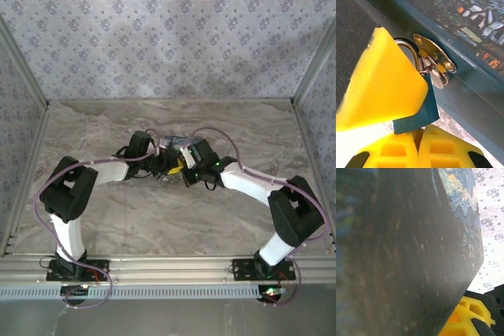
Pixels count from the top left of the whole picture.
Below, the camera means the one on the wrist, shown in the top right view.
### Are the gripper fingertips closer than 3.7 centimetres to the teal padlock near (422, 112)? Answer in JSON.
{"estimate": true}

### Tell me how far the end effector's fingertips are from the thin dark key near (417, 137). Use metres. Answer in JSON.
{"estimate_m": 0.017}

